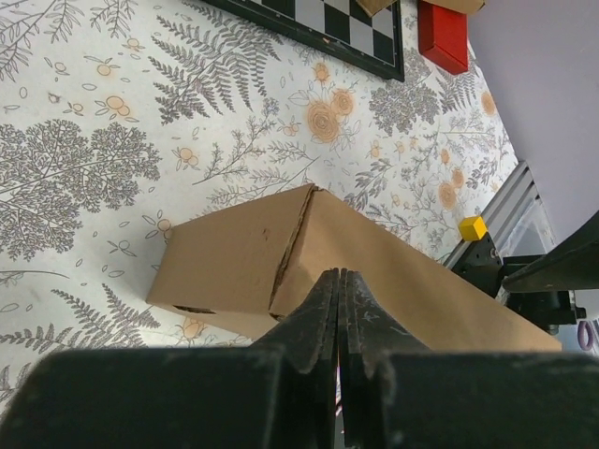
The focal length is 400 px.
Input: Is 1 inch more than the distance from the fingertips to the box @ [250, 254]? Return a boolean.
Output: false
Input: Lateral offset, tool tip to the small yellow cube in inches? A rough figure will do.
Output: right by 7 inches
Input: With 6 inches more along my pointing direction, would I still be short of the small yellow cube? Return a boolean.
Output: true
